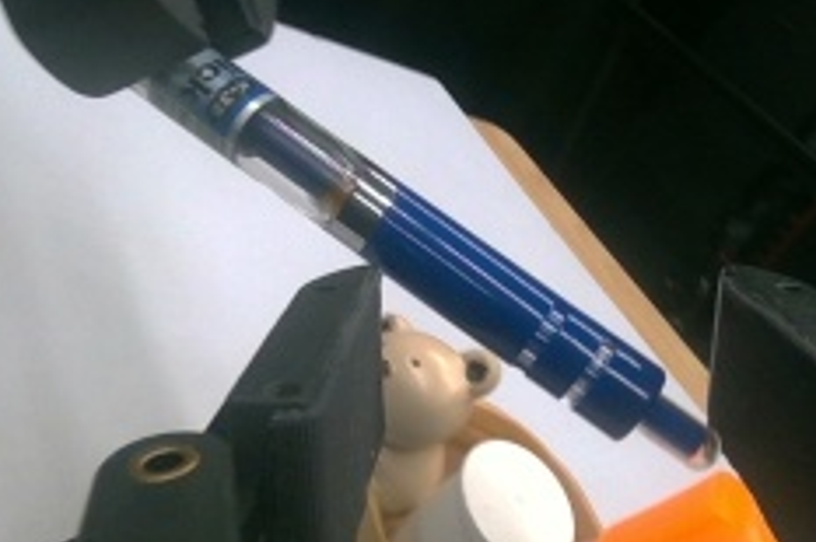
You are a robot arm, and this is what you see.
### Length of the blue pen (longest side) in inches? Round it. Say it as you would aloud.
four inches

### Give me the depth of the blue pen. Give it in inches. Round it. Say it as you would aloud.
four inches

